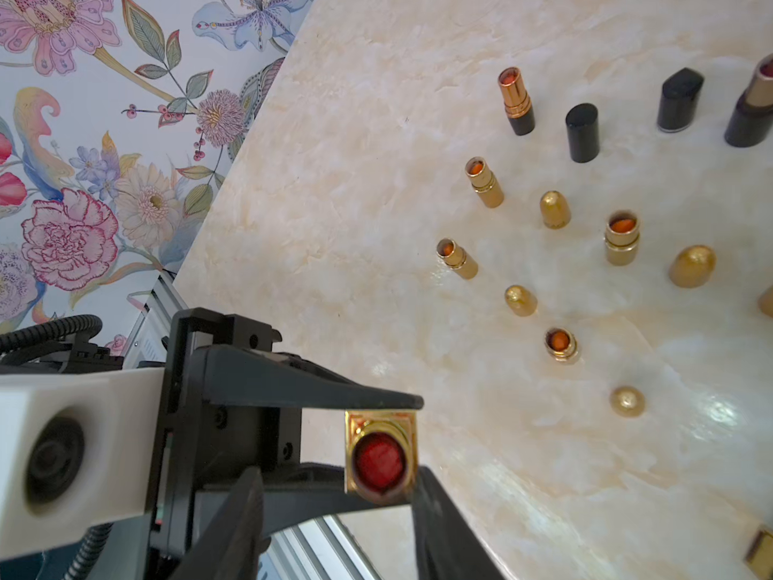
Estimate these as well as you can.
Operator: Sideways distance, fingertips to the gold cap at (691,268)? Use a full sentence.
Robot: Lining my fingers up with the gold cap at (691,268) takes a sideways move of 0.215 meters right.
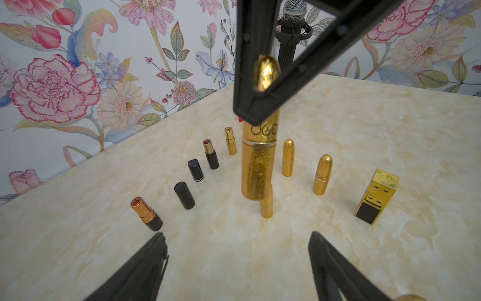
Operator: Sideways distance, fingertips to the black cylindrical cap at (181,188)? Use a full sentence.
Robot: Lining my fingers up with the black cylindrical cap at (181,188) takes a sideways move of 0.091 meters left.
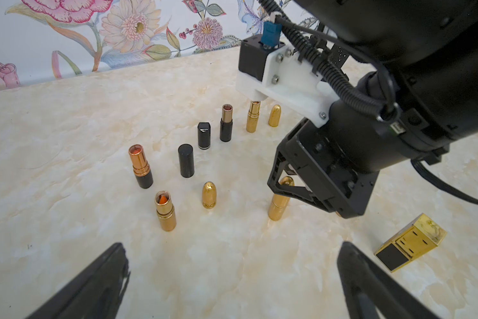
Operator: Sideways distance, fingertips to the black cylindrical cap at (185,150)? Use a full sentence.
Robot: Lining my fingers up with the black cylindrical cap at (185,150) takes a sideways move of 0.064 meters left.
